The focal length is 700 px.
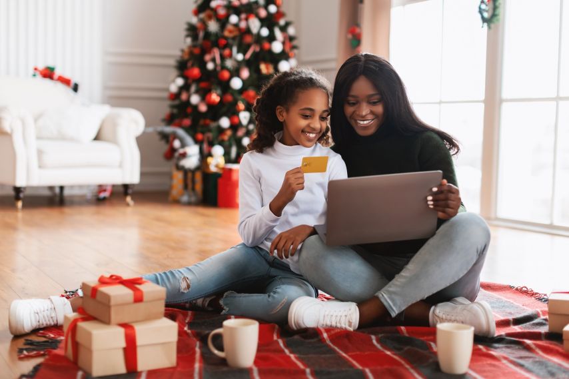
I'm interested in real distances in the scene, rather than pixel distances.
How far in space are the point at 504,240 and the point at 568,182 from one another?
1.99 feet

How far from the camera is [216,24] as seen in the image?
514 cm

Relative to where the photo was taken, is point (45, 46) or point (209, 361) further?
point (45, 46)

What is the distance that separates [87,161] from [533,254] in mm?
2952

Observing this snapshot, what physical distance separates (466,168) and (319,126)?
9.25 ft

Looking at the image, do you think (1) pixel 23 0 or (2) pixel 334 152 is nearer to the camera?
(2) pixel 334 152

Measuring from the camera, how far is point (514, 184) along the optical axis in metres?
4.09

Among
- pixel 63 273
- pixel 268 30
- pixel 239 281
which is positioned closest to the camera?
pixel 239 281

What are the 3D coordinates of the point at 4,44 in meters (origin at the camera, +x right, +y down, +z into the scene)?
(-2.17, -1.12, 5.40)

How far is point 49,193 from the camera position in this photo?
558 centimetres

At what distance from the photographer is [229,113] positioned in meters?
5.09

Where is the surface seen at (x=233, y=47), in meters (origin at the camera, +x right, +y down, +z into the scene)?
(-0.37, -1.04, 5.10)

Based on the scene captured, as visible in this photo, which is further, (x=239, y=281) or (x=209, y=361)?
(x=239, y=281)

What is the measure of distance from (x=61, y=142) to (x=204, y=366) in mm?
3570

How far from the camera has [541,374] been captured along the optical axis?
1.42m

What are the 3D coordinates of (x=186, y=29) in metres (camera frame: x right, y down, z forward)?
(-0.75, -1.23, 5.35)

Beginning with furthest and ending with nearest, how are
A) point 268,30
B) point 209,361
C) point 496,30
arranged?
1. point 268,30
2. point 496,30
3. point 209,361

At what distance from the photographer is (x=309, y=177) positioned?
6.17ft

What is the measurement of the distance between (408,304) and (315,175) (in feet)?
1.44

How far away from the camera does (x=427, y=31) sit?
4.57 m

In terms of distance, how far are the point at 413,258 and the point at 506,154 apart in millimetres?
2653

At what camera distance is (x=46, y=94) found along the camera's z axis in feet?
16.5

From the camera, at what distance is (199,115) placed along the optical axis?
17.2ft
